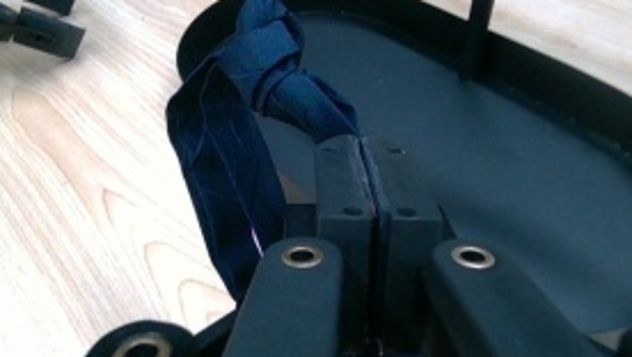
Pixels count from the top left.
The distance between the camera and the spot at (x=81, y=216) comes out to 0.253 metres.
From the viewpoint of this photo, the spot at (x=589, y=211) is 0.234 metres away.
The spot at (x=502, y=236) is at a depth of 0.228 metres.
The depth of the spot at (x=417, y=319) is 0.083 metres.
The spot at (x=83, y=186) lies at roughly 0.266 metres from the camera.
